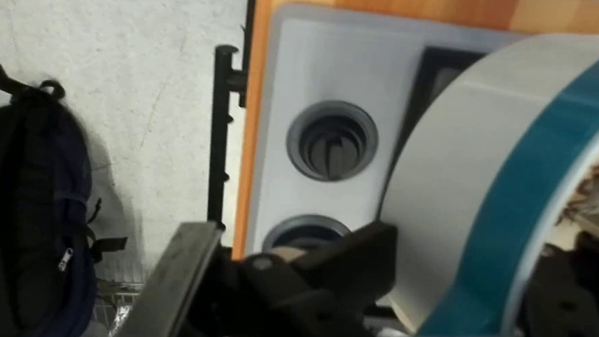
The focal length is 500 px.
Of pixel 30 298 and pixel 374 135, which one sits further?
pixel 30 298

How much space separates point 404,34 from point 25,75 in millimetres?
740

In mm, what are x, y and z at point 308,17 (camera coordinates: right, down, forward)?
(4, -69, 230)

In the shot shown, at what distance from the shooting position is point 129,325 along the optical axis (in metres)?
0.10

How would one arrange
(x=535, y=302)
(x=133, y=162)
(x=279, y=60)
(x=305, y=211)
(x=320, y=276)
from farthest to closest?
(x=133, y=162) → (x=305, y=211) → (x=279, y=60) → (x=320, y=276) → (x=535, y=302)

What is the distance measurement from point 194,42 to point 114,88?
0.15 metres

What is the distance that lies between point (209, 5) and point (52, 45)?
9.76 inches

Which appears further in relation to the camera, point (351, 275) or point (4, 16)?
point (4, 16)

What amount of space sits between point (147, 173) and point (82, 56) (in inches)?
8.92

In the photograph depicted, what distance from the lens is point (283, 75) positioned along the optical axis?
24.4 cm

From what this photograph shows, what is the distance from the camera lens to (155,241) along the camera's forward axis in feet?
3.22

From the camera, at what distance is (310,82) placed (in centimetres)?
24.4

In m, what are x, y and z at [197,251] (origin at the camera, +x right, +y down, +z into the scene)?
(-0.025, 0.021, 0.123)

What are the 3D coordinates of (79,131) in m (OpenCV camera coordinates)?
(-0.364, -0.062, 0.837)

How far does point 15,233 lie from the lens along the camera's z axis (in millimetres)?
739

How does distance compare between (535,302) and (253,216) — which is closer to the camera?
(535,302)

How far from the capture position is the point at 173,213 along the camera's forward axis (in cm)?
95.0

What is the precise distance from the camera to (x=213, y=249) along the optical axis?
0.406ft

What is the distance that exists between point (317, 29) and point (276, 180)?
8.7 cm

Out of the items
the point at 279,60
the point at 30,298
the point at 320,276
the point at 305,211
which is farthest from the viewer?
the point at 30,298

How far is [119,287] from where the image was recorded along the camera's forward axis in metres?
1.01

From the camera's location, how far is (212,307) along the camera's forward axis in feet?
0.34

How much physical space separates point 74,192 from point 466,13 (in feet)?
2.38
